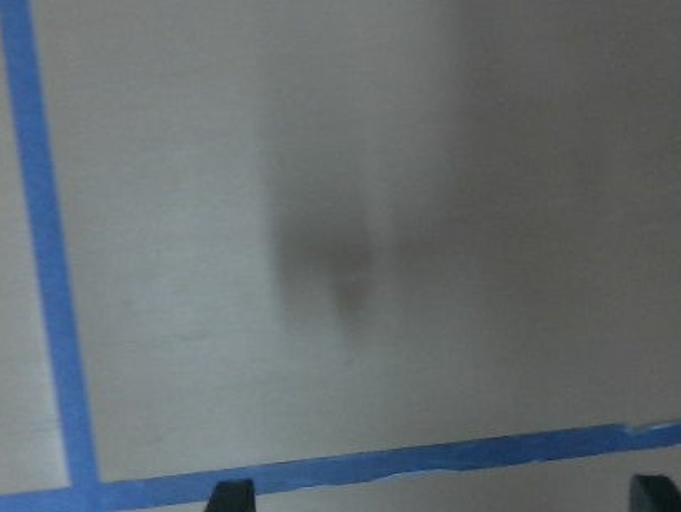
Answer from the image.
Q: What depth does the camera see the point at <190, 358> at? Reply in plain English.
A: About 267 mm.
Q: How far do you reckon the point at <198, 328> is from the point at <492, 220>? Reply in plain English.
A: Estimated: 105 mm.
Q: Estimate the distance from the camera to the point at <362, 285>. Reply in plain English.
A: The depth is 260 mm.
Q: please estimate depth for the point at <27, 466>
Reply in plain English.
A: The point at <27, 466> sits about 276 mm away.
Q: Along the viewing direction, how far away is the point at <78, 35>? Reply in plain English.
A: The depth is 248 mm.
